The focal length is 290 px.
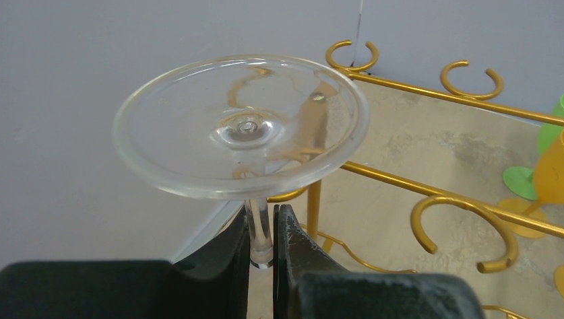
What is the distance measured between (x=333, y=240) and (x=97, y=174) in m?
0.336

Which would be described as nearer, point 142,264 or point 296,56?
point 142,264

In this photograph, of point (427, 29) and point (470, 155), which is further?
point (427, 29)

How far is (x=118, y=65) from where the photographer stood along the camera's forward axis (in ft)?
0.862

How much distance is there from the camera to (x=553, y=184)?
370mm

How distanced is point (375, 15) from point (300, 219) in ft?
1.784

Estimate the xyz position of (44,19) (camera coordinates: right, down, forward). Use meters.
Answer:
(-0.169, -0.099, 0.207)

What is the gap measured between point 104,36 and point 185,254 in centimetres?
33.5

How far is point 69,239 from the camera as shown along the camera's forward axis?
0.285 metres

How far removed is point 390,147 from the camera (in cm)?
58.6

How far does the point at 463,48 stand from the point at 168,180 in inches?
29.82

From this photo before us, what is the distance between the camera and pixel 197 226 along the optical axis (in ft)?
1.543

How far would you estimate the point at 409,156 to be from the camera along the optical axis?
0.566m

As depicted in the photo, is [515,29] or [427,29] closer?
[515,29]

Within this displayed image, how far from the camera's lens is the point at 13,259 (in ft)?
0.816

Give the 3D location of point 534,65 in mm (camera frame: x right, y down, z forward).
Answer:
(516, -192, 581)

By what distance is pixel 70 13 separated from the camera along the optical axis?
0.718 feet

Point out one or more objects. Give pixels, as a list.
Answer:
- wine glass (242, 126)
